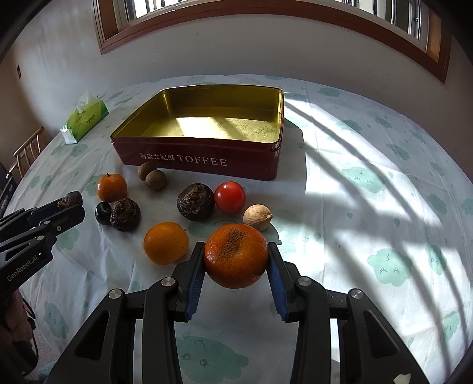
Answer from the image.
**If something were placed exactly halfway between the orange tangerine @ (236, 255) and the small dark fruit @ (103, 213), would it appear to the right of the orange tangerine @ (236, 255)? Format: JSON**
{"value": "no"}

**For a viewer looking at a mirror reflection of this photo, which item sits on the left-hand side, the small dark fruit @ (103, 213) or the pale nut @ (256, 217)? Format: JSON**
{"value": "the pale nut"}

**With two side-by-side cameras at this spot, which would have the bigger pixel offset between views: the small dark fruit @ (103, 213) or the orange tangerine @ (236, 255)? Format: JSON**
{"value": "the orange tangerine"}

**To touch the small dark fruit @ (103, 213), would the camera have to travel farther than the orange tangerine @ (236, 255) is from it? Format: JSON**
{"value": "yes"}

